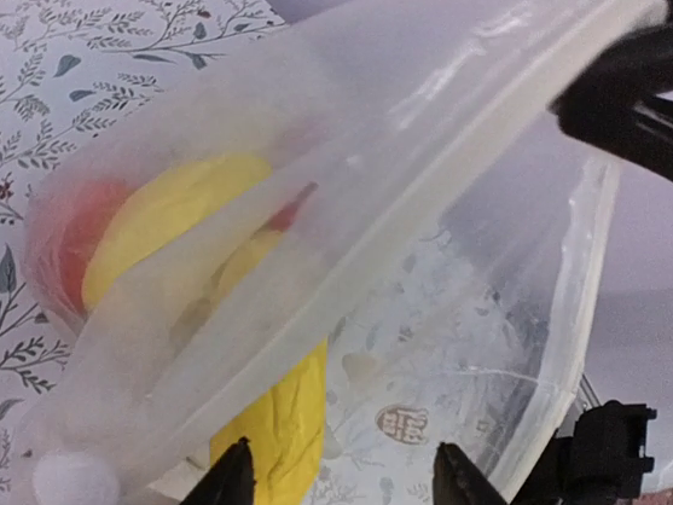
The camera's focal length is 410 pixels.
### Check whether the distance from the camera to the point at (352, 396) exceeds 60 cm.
Nope

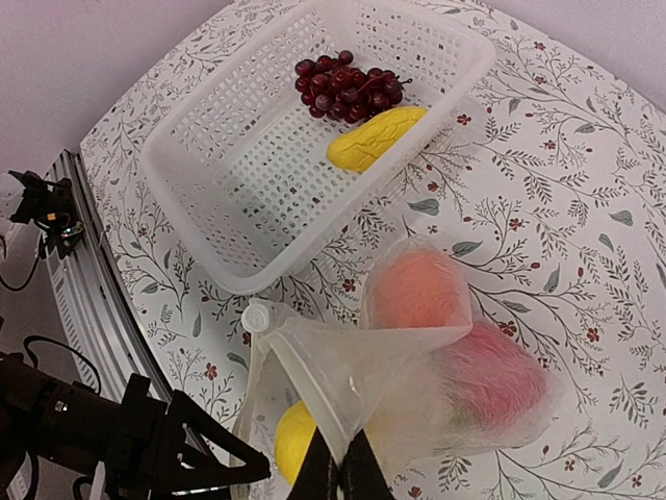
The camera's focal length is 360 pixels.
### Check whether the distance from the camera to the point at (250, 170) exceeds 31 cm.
Yep

